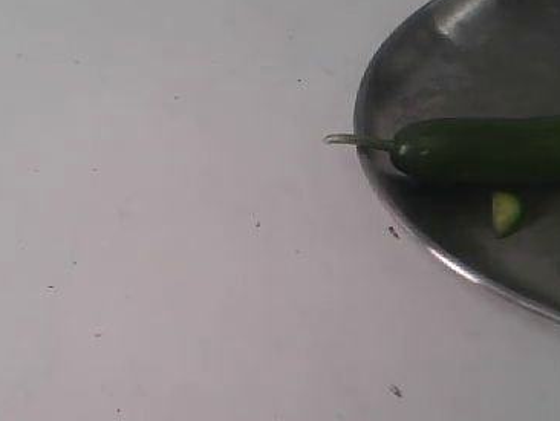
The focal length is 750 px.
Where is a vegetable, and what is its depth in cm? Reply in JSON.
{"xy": [533, 143], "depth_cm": 27.8}
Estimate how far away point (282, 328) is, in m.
0.272
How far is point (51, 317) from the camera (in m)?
0.294
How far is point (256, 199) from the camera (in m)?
0.323
